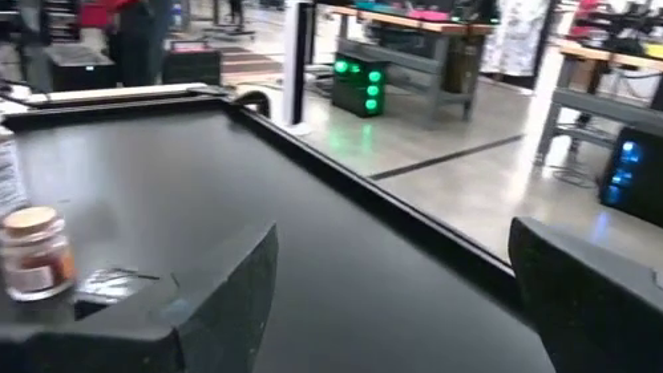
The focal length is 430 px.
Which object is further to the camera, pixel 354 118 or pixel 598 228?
pixel 354 118

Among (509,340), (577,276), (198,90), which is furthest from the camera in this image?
(198,90)

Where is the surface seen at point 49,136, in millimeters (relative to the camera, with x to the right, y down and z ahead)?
(-426, -77, 664)

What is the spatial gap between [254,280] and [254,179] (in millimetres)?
502

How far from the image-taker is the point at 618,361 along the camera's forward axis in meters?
0.069

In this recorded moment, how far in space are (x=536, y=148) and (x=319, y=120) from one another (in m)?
1.821

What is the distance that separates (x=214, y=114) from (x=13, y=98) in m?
0.311

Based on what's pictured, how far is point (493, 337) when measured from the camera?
35.0cm

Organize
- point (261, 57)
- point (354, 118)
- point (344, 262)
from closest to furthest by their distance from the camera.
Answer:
point (344, 262)
point (354, 118)
point (261, 57)

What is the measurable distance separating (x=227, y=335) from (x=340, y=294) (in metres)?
0.318

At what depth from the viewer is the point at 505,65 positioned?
4.965 metres

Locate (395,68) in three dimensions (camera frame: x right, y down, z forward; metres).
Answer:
(0.694, -1.284, 4.608)

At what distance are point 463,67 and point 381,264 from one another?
150.40 inches

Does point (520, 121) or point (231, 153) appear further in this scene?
point (520, 121)

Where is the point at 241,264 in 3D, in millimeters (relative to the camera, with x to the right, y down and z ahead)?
(-17, 14, 81)

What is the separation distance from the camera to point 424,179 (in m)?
2.711

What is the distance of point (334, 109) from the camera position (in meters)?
3.996

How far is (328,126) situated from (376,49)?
88.0cm

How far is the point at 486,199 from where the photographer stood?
8.281 ft

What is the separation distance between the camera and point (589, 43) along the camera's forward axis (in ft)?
8.377

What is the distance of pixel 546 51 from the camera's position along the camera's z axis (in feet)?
15.291

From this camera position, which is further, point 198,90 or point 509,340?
point 198,90

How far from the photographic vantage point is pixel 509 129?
3894 millimetres
